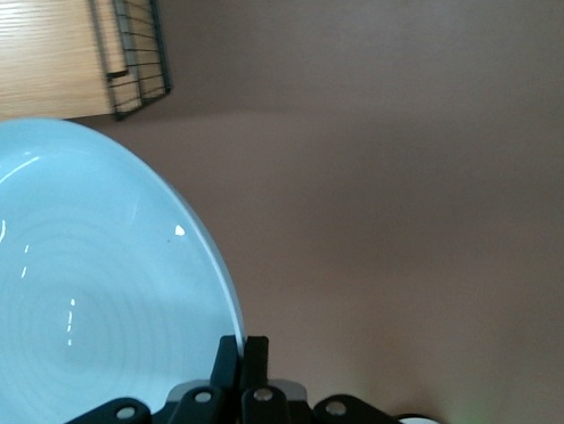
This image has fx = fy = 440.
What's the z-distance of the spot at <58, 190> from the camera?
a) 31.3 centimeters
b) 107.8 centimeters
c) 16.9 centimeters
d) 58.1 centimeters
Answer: c
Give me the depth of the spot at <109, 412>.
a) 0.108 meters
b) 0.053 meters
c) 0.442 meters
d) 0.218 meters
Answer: a
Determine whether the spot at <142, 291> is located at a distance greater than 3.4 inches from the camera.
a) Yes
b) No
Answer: a
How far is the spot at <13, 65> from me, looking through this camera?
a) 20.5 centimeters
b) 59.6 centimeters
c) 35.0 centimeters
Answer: c
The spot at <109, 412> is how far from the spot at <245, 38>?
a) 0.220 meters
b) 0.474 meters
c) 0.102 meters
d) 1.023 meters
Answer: b
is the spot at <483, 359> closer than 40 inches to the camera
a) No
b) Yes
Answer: b
